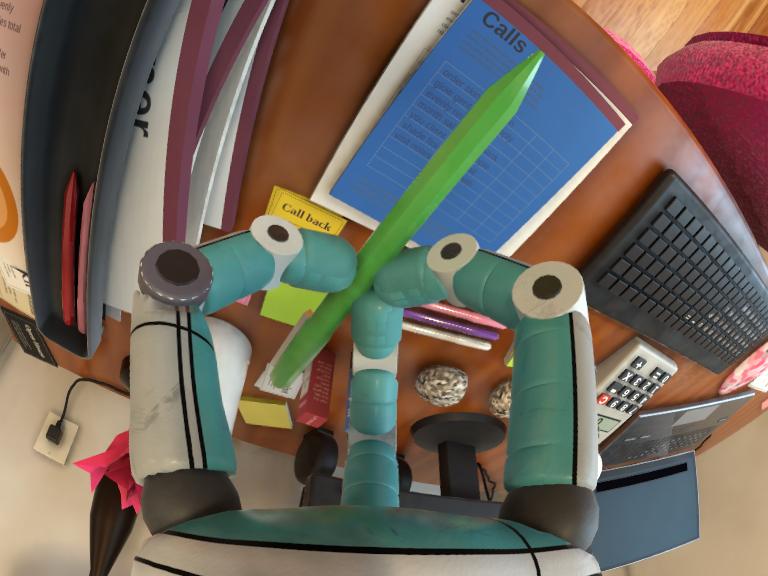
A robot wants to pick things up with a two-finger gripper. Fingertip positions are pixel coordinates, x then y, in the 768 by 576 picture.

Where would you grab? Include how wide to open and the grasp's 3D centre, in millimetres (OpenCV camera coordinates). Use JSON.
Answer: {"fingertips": [[405, 379], [475, 372]], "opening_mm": 84, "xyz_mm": [67, 105, 443]}

